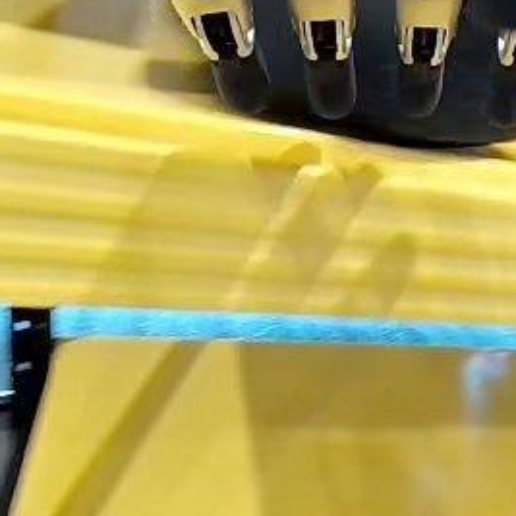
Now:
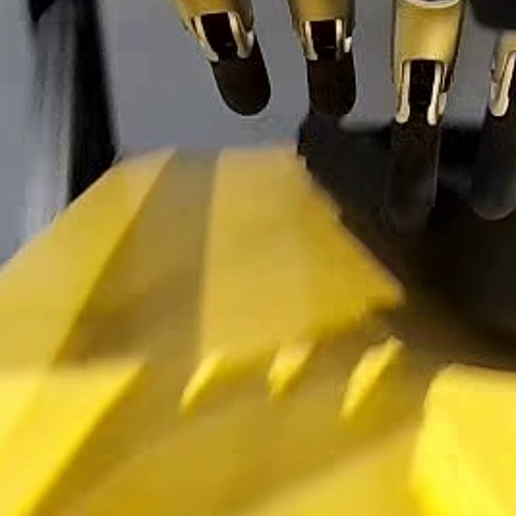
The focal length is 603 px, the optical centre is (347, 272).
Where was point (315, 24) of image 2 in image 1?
on the gripper
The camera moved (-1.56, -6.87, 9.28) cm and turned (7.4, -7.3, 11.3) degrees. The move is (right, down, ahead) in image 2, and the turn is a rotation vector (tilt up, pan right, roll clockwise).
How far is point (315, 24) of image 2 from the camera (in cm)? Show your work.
Match in image 1: it moves with the camera, so can't triangulate
Depth by eye ≈ 17.2 cm
